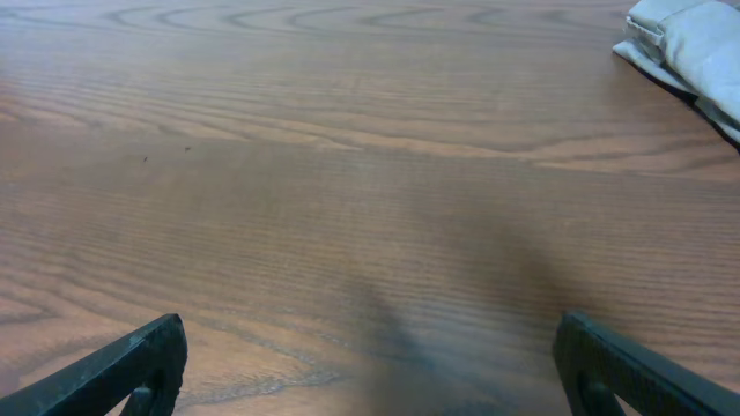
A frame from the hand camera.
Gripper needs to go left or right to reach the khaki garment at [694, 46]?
right
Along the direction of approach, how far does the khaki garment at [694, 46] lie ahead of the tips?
26.9 cm
